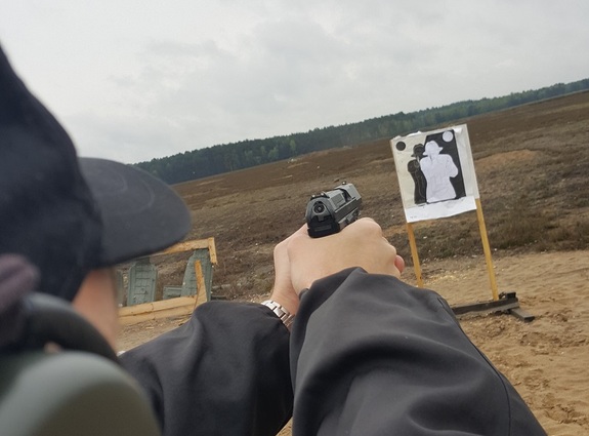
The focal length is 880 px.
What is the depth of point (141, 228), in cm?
87.0
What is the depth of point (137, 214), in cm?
88.2
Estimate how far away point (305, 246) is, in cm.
121.9
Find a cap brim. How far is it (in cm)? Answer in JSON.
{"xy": [133, 210], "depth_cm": 88.5}
